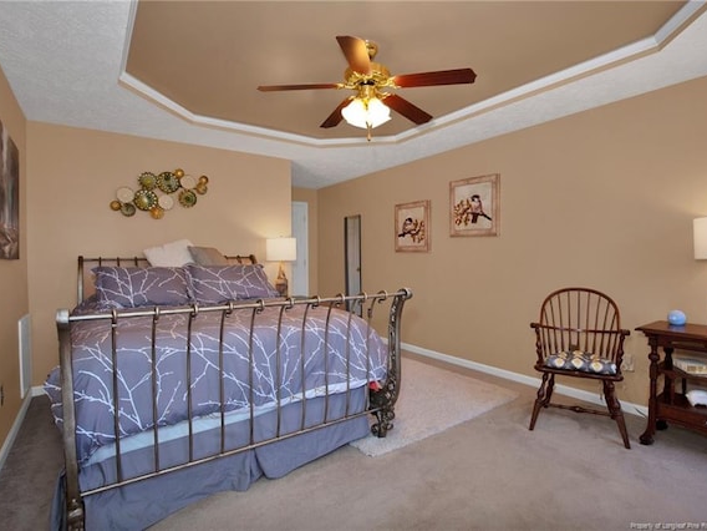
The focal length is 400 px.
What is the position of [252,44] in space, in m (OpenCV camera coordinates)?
(-0.63, -1.39, 2.54)

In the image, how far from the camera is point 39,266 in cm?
362

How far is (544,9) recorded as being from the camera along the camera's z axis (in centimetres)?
214

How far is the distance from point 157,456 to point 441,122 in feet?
11.3

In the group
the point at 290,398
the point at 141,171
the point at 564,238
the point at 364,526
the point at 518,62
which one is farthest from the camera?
the point at 141,171

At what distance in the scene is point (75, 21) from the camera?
83.0 inches

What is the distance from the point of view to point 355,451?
7.92ft

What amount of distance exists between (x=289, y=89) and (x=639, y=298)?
9.58ft

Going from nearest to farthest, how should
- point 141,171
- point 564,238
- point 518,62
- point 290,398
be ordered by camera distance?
point 290,398 → point 518,62 → point 564,238 → point 141,171

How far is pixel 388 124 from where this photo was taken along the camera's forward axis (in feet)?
13.2

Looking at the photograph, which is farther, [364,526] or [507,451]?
[507,451]

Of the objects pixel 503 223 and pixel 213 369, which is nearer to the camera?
pixel 213 369

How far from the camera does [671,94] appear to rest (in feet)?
9.08

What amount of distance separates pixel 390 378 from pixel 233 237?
111 inches

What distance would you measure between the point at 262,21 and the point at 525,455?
9.67 feet

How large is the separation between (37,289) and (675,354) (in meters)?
5.12

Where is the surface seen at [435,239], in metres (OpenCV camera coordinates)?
(0.96, -0.30, 4.67)

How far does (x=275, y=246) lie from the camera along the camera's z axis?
4.63m

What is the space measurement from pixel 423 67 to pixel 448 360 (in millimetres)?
3033

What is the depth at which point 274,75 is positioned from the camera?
2.97 metres

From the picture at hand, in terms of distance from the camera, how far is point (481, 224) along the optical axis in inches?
162

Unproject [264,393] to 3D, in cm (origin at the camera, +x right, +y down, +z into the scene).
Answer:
(-46, 67, 211)
